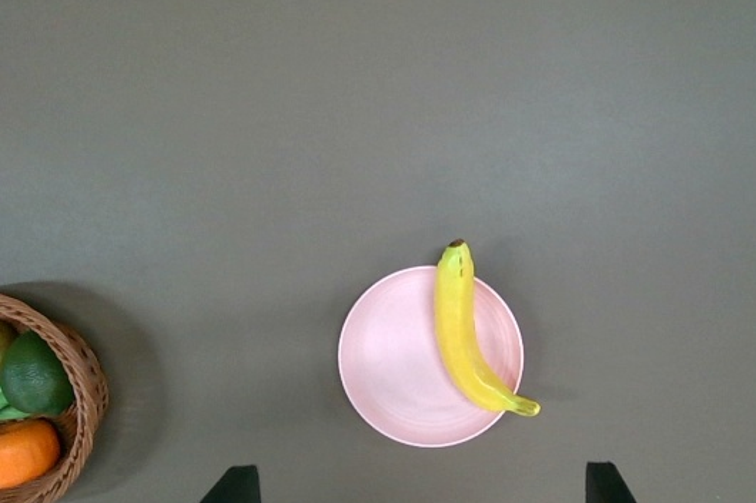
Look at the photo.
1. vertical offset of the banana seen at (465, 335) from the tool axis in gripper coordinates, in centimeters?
In the gripper's own frame, the vertical correction needed to align with the banana seen at (465, 335) is 5.1cm down.
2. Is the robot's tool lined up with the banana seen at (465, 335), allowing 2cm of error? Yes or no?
no
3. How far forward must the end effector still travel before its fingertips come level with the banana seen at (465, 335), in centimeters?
In the gripper's forward direction, the gap from the tips to the banana seen at (465, 335) measures 39.9cm.
